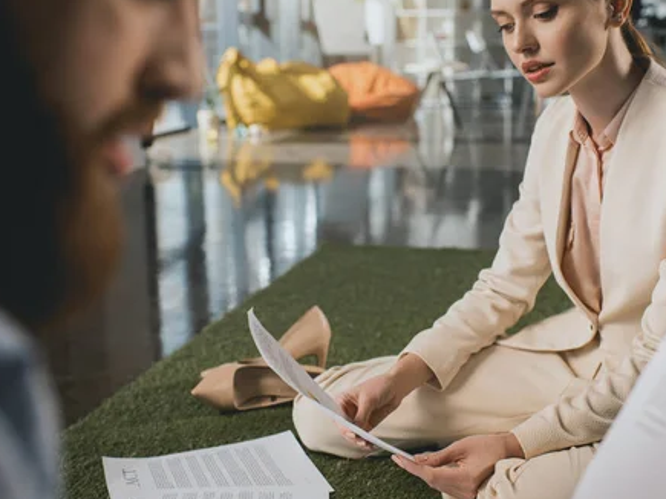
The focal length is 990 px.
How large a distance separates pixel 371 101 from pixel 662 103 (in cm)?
661

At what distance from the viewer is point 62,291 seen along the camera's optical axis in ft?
0.98

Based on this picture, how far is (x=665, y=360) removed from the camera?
552 mm

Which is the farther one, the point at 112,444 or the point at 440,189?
the point at 440,189

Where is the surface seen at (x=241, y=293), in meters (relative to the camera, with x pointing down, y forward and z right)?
(0.12, 2.62, -0.24)

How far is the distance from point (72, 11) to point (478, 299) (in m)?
1.22

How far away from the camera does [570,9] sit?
3.73 feet

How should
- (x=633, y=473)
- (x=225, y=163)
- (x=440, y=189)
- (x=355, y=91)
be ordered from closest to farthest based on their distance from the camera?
(x=633, y=473), (x=440, y=189), (x=225, y=163), (x=355, y=91)

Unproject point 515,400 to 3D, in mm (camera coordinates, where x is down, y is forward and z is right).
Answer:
(218, 1424, 264)

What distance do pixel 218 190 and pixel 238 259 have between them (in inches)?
52.2

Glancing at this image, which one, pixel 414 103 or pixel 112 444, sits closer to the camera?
pixel 112 444

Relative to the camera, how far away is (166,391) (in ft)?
6.19

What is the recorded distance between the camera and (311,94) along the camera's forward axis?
6996mm

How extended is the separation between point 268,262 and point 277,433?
1.39 m

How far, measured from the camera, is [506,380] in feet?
4.72

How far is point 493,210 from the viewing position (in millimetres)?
3747

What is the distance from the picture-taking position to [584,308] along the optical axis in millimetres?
1328

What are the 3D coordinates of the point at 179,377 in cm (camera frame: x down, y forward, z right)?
(25, 196, -30)

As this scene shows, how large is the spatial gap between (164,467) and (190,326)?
908 mm

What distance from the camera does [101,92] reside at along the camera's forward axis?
283 millimetres

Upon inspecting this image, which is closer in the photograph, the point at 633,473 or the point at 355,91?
the point at 633,473

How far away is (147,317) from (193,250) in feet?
2.49

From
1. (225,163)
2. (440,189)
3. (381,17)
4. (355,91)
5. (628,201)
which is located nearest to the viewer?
(628,201)
